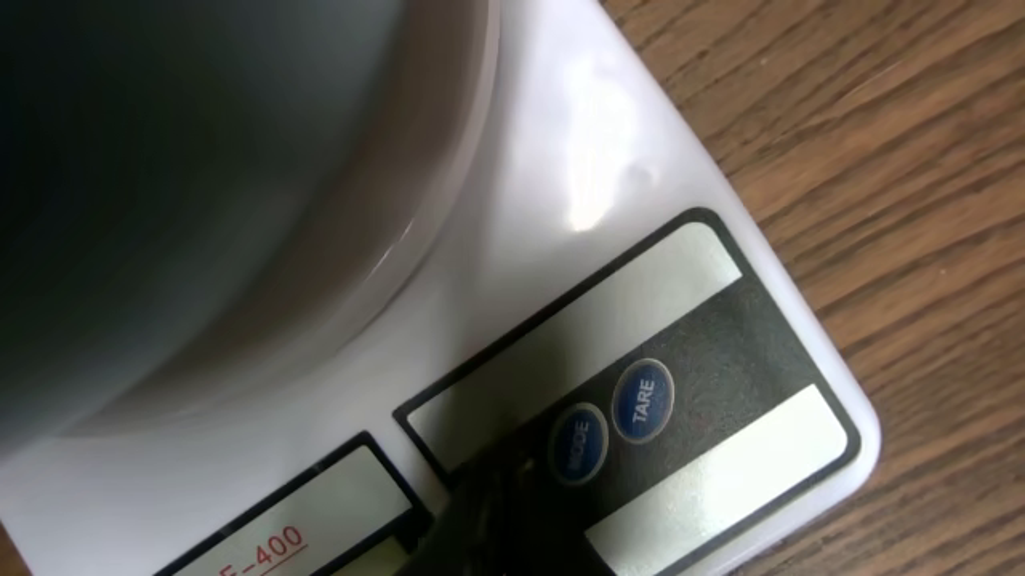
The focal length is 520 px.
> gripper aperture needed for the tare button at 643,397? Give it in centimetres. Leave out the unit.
1.1
